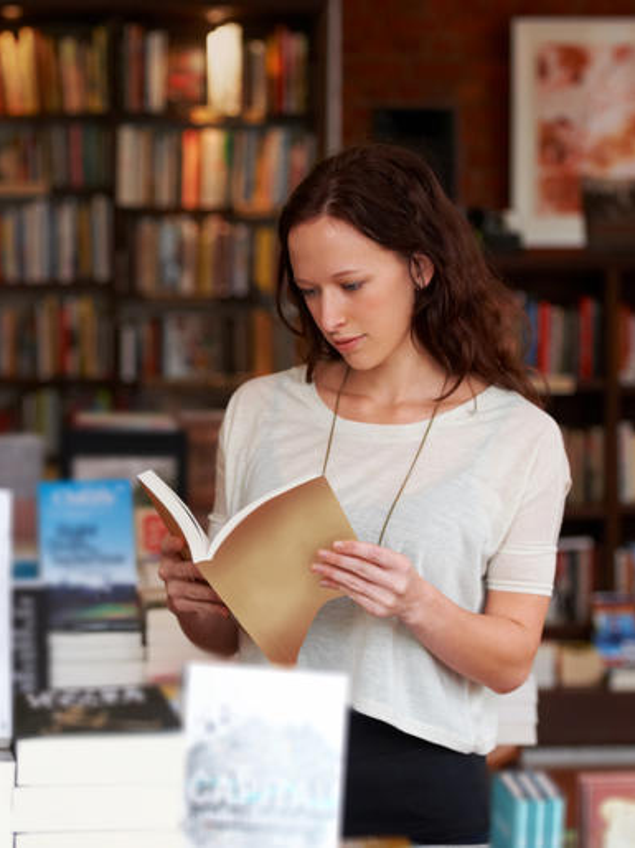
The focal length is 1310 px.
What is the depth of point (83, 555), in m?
1.74
